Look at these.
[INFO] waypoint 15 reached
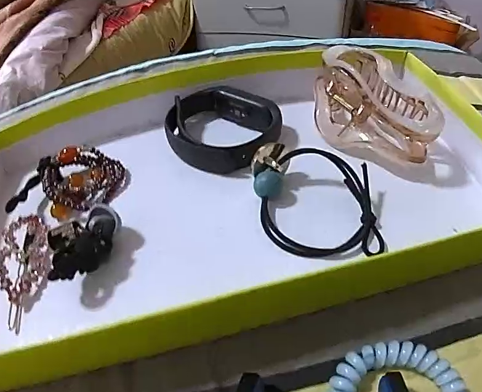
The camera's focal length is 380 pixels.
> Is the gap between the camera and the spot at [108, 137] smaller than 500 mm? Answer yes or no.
yes
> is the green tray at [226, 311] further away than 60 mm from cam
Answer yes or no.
yes
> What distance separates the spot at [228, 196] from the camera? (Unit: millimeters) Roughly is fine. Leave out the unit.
180
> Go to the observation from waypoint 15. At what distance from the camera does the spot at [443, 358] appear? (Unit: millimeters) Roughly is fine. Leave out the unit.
114
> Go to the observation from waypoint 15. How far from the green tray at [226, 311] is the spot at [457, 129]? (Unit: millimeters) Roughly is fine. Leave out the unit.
168
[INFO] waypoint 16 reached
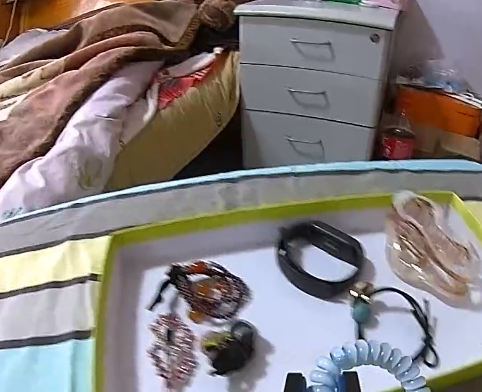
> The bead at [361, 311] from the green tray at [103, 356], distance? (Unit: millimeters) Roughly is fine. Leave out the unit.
159
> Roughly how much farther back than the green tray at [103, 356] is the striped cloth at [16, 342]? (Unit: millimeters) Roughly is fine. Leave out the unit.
37
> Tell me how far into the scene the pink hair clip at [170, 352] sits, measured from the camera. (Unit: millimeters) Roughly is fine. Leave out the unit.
215
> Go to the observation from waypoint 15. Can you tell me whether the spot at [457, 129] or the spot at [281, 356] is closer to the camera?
spot at [281, 356]
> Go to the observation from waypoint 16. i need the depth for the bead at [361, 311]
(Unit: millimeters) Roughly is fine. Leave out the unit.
217
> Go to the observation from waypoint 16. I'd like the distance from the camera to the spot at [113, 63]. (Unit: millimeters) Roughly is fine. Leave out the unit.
777
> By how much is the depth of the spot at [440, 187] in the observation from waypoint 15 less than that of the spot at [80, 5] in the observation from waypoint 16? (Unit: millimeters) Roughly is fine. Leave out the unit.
1391
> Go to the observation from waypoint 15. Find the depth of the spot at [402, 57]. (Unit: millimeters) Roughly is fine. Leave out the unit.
229
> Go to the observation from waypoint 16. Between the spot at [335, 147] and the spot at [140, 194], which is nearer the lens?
spot at [140, 194]
